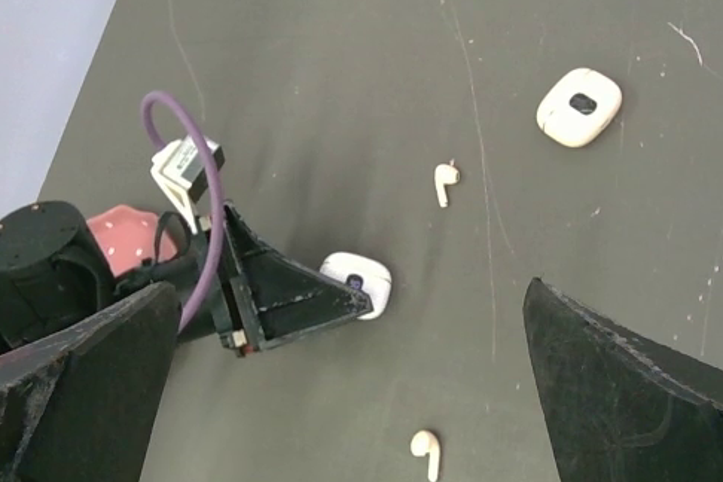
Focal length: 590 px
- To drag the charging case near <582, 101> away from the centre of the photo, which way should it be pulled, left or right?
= right
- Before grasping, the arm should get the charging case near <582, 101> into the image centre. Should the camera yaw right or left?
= right
